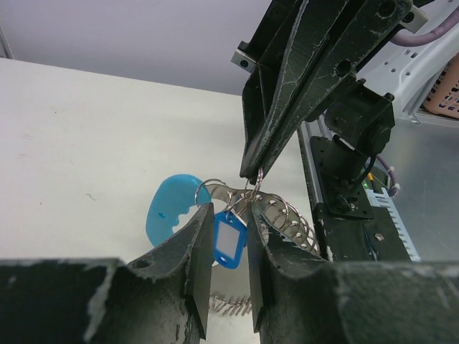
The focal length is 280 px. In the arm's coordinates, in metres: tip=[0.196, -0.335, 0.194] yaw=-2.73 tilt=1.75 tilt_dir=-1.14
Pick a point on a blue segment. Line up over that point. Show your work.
Blue segment: pixel (225, 218)
Where the gripper would land: (227, 225)
Gap right in the image ~ -0.002 m
Gap up in the image ~ 0.004 m
Image right, in the arm's axes = (cos(yaw), sin(yaw)) = (cos(-2.73), sin(-2.73)) = (-0.916, -0.400)
Image up, in the arm's axes = (-sin(yaw), cos(yaw)) = (0.400, -0.916)
Move = gap right * image right + gap up * image up = -0.002 * (-0.916, -0.400) + 0.004 * (0.400, -0.916) = (0.003, -0.003) m
Target = tip + move = (0.196, -0.335) + (0.003, -0.003) = (0.199, -0.338) m
Length of the move = sqrt(0.003**2 + (-0.003)**2) = 0.004 m
Already lined up (within 0.02 m)? 0.004 < 0.02, so yes
